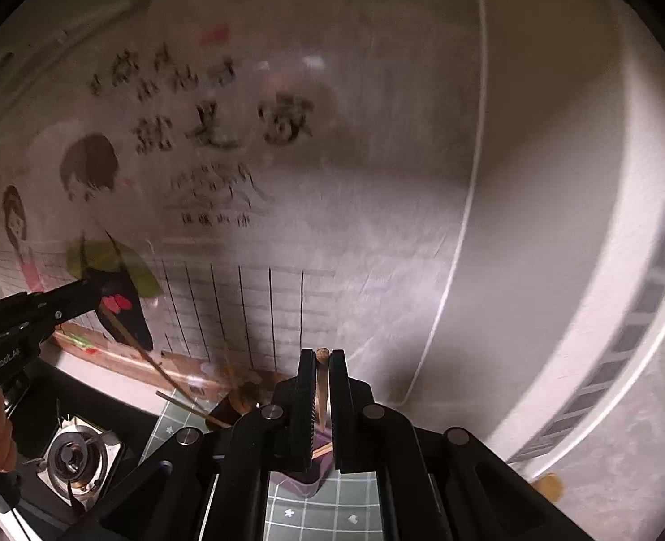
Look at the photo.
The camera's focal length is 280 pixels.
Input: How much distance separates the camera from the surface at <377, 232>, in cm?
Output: 30.4 cm
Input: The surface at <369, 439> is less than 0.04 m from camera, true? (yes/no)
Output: no
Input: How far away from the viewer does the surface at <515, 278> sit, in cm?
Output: 18.5 cm
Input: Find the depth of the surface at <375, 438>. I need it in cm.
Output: 6.9 cm
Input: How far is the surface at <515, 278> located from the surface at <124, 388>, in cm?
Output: 71.1 cm
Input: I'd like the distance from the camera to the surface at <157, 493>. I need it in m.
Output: 0.042 m
